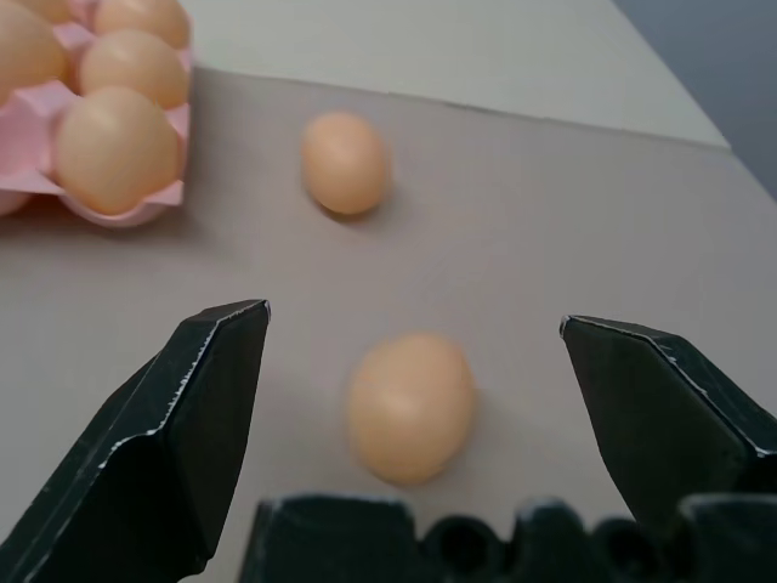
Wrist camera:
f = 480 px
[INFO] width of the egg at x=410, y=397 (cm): 4
